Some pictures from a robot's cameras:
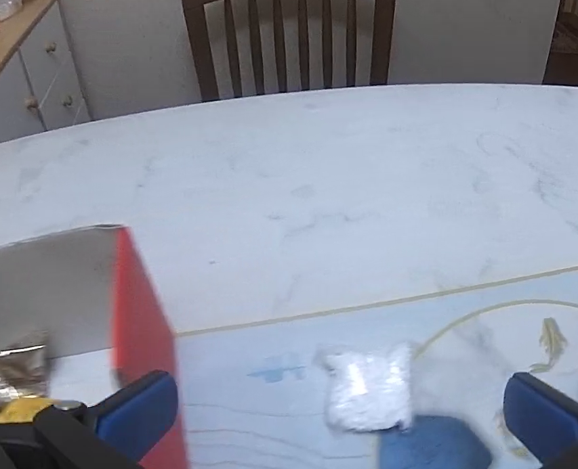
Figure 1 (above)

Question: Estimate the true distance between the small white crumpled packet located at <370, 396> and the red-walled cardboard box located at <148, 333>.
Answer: approximately 13.2 cm

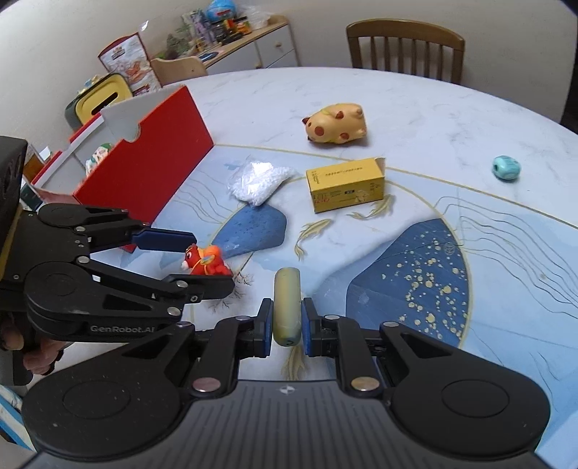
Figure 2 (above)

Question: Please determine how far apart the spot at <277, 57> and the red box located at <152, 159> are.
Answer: approximately 92.4 cm

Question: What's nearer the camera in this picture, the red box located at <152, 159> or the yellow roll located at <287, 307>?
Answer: the yellow roll

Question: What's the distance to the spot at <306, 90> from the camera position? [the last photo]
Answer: approximately 42.5 cm

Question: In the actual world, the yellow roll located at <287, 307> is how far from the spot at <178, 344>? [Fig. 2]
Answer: approximately 7.1 cm

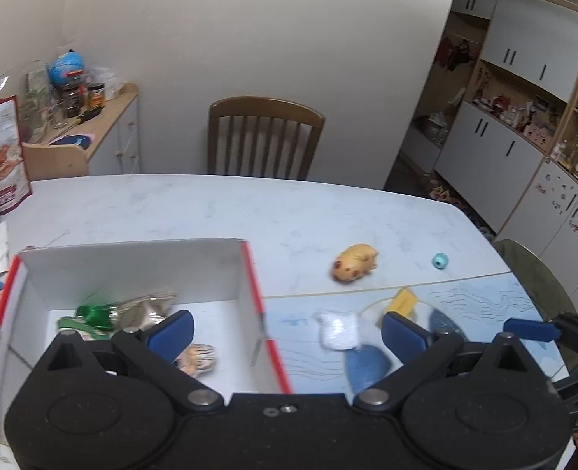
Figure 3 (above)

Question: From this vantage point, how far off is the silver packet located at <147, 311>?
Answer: approximately 27.6 cm

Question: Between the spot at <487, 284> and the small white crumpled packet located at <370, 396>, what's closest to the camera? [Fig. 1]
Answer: the small white crumpled packet located at <370, 396>

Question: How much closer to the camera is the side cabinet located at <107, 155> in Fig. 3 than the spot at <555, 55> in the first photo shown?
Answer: 159.0 cm

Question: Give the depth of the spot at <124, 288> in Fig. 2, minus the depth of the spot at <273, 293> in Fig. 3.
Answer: -26.7 cm

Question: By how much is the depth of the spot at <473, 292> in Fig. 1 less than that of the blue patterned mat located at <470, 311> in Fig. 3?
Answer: 9.6 cm

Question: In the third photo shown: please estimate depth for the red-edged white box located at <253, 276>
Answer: approximately 27.7 cm

